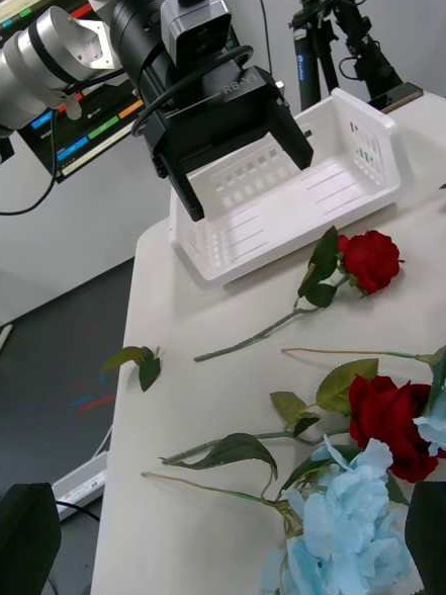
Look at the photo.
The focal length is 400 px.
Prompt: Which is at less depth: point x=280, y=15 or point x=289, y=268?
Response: point x=289, y=268

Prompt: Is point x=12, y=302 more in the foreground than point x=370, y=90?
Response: no

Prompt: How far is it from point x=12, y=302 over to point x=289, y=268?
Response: around 9.4 feet

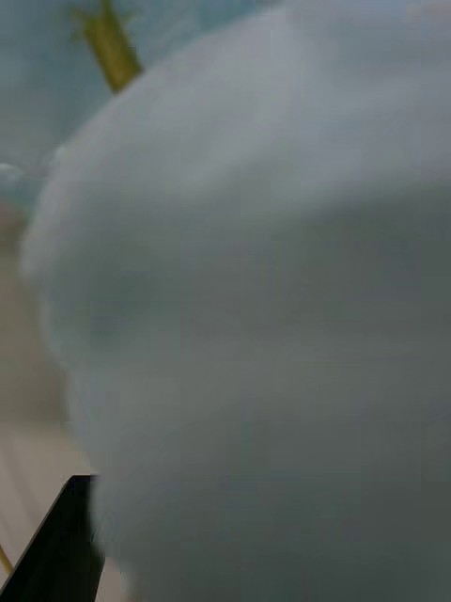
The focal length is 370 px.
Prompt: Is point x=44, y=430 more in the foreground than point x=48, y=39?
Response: no

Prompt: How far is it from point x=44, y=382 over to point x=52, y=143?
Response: around 0.3 feet

